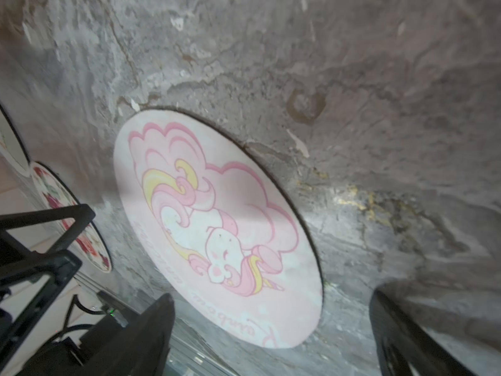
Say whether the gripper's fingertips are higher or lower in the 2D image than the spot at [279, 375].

higher

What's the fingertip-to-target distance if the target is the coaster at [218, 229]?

5.9 centimetres

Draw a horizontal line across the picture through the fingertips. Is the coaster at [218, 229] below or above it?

above

